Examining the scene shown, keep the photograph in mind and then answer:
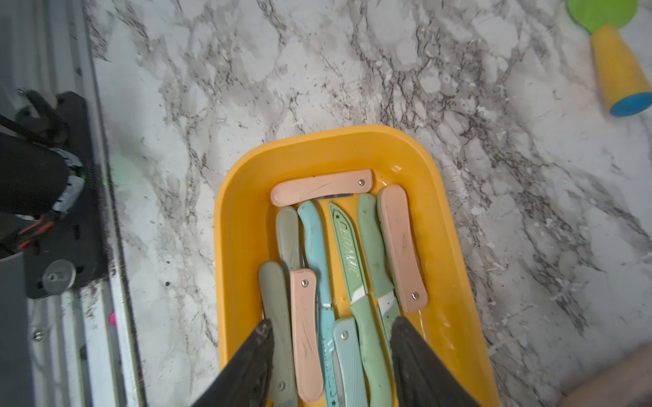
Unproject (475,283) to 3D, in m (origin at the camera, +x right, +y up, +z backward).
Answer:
(0.134, -0.068, -0.206)

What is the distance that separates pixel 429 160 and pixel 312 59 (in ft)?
0.594

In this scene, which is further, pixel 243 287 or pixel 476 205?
pixel 476 205

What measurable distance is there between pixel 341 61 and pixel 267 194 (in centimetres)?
16.3

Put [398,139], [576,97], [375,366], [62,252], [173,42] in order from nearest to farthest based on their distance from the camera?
[398,139], [375,366], [62,252], [576,97], [173,42]

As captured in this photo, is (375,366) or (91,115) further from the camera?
(91,115)

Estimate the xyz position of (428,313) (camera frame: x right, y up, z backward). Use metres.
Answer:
(0.085, -0.087, -0.191)

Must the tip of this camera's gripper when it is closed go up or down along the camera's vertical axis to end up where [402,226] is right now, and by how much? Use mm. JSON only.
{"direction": "up", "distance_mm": 32}

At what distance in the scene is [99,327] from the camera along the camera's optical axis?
0.212m

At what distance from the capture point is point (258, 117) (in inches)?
9.73

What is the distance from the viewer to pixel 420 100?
0.243m

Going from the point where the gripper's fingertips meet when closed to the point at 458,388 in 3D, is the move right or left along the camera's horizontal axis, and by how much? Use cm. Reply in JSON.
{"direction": "right", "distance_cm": 3.5}

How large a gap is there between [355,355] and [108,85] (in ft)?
1.230

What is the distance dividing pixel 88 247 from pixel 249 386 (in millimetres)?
252

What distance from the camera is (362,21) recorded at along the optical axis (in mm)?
266

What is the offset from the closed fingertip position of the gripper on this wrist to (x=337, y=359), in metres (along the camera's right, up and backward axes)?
(0.008, -0.069, -0.091)

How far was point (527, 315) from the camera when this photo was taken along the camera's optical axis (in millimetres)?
198

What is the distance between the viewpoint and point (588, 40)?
0.249 metres

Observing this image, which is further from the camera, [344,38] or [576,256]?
[344,38]

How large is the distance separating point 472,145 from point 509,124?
0.145ft

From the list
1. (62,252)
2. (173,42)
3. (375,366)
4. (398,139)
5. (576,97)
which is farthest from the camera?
(173,42)

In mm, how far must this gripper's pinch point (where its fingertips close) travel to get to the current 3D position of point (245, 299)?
103

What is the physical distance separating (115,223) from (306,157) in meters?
0.208

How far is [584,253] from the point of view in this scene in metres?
0.206

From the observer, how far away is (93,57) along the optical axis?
0.271 metres

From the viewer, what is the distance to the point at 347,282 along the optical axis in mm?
205

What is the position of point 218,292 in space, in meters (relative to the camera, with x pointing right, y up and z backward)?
(-0.072, -0.056, -0.152)
